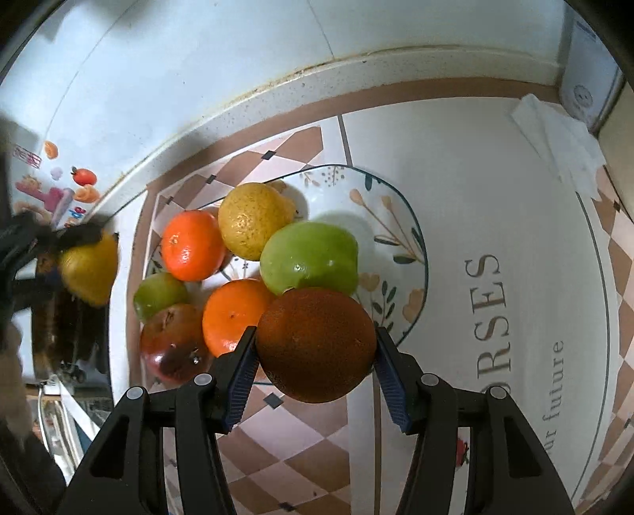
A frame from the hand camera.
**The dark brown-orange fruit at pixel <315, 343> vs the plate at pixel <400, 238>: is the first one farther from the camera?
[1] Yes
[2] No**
2

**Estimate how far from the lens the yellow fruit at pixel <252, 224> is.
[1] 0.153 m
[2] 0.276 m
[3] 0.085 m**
1

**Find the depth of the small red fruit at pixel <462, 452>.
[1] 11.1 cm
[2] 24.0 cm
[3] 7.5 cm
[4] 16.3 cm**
1

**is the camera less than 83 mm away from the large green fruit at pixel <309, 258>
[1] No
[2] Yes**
1

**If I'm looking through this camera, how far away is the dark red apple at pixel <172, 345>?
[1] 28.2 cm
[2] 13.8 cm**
2

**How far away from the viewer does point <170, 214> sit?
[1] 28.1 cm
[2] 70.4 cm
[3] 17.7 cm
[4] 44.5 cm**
1

